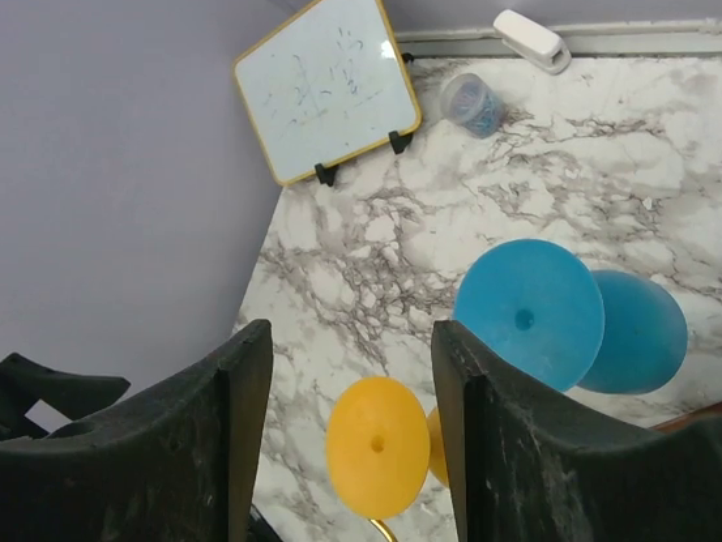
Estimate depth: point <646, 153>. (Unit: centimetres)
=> 47.9
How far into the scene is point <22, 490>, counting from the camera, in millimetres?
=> 46
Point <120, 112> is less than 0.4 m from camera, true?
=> No.
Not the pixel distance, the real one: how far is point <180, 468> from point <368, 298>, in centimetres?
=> 62.4
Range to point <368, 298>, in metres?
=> 0.698
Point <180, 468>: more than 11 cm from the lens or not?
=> No.
